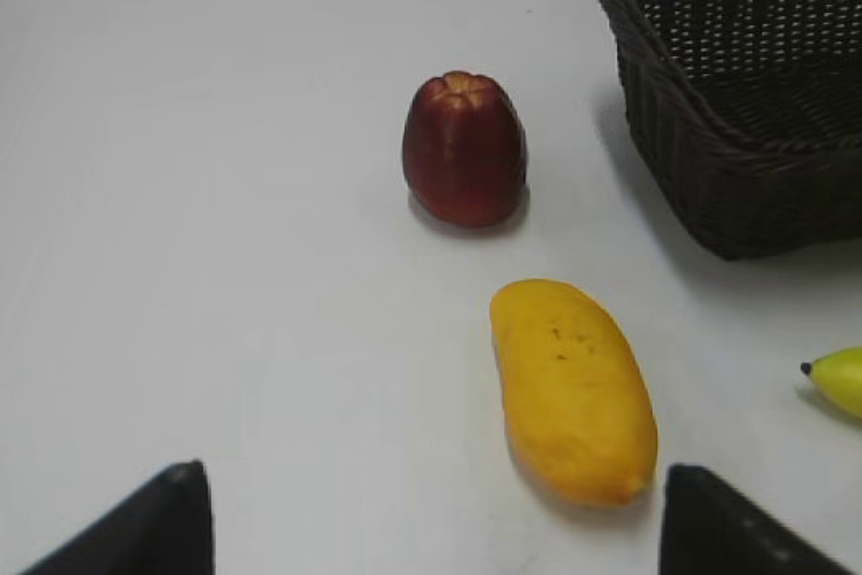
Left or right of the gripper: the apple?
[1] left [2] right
2
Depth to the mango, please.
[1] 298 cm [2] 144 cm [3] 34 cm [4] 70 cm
3
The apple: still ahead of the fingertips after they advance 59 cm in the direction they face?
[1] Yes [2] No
2
